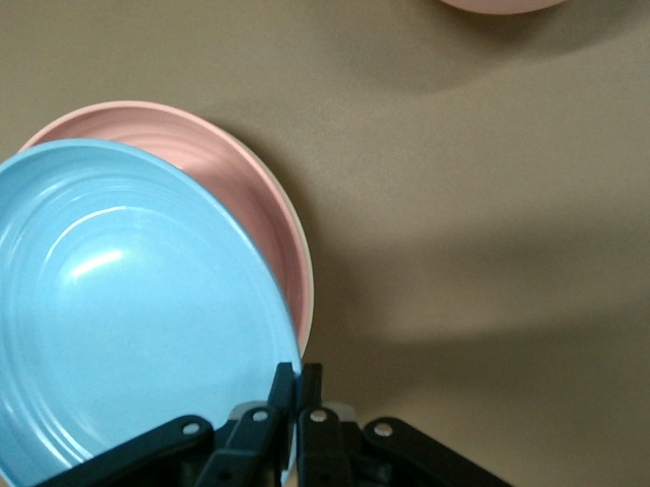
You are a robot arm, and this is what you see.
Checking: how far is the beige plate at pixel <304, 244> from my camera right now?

209 millimeters

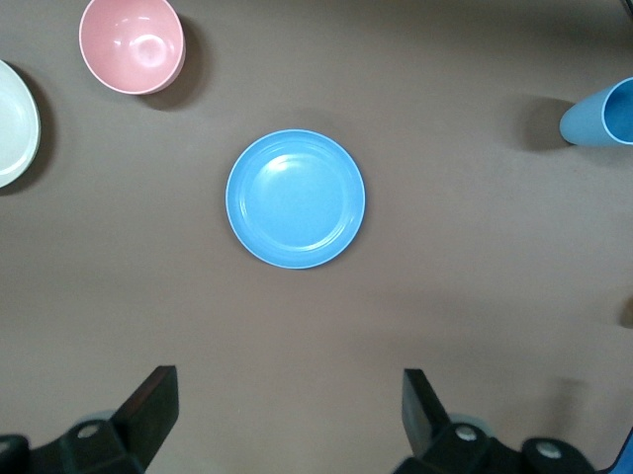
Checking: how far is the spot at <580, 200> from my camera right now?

565 millimeters

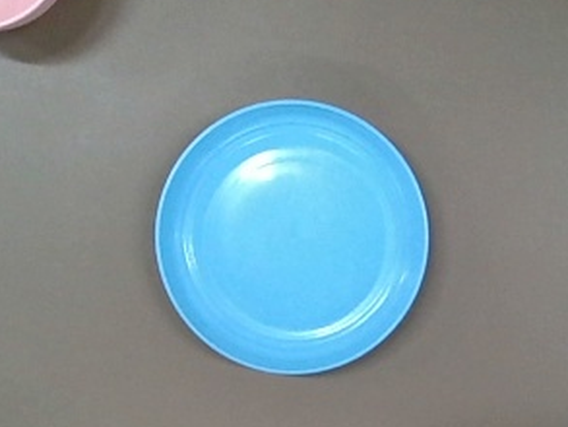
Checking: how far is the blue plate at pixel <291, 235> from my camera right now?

565 millimeters

